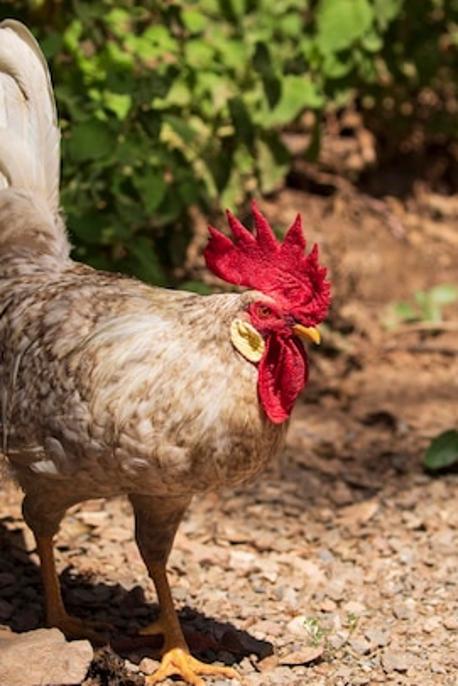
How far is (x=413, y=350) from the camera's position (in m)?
7.20

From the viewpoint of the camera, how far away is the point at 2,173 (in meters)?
4.93

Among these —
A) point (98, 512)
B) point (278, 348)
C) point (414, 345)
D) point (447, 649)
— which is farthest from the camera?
point (414, 345)

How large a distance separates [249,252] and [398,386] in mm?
3015

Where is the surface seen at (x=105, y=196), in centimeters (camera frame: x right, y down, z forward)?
(-50, -59, 572)

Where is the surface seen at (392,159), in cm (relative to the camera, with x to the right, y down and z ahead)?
(100, -112, 860)

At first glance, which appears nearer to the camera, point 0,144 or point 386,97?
point 0,144

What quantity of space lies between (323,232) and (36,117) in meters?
3.18

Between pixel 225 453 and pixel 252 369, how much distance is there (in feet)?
0.82

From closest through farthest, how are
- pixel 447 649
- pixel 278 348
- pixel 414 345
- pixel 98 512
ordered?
1. pixel 278 348
2. pixel 447 649
3. pixel 98 512
4. pixel 414 345

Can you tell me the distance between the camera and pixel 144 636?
15.3 ft

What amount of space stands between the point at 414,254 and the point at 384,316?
0.69 metres

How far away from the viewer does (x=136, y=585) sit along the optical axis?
504 centimetres

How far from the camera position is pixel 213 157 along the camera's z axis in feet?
19.8

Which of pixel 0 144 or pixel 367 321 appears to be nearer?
pixel 0 144

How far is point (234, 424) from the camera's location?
3941 millimetres

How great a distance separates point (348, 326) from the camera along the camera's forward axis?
7306 mm

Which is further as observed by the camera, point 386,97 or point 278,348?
point 386,97

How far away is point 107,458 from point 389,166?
16.4 feet

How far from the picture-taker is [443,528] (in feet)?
18.2

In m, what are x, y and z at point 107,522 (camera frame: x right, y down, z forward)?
(-0.47, 0.70, 5.47)

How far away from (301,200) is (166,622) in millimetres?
3999

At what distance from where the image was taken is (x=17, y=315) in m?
4.50
